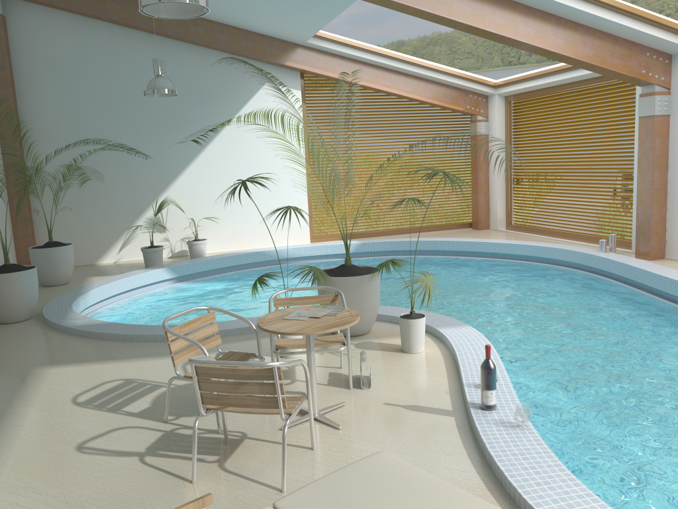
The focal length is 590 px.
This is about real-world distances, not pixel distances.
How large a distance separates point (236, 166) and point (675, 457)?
991 centimetres

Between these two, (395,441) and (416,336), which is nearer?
(395,441)

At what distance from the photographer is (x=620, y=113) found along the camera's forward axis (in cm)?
1037

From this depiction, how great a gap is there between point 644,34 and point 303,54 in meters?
6.35

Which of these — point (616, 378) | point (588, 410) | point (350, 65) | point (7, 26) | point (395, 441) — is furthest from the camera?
point (350, 65)

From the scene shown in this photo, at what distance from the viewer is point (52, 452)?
12.5 ft

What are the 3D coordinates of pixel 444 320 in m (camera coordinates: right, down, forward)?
(1.10, 0.68, 6.09)

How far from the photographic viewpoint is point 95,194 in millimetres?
11413

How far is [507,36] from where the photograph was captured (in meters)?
7.81

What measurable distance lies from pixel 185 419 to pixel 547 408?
2.80 m

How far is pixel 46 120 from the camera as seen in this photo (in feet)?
36.1

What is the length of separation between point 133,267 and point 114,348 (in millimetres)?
5361

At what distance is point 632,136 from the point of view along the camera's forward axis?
33.3ft

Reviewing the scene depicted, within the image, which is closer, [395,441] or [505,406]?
[395,441]

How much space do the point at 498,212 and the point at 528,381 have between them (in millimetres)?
8749

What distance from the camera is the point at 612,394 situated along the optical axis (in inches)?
191

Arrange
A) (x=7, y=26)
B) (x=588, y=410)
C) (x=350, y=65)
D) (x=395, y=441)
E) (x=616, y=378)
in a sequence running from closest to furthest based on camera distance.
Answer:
(x=395, y=441) < (x=588, y=410) < (x=616, y=378) < (x=7, y=26) < (x=350, y=65)

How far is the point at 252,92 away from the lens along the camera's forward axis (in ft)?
39.6

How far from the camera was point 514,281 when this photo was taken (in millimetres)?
9319

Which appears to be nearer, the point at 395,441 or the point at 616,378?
the point at 395,441

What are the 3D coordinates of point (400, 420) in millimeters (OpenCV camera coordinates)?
(422, 1130, 4002)

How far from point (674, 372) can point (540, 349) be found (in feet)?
4.00

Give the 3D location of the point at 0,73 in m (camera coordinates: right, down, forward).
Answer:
(-5.99, -3.20, 10.38)
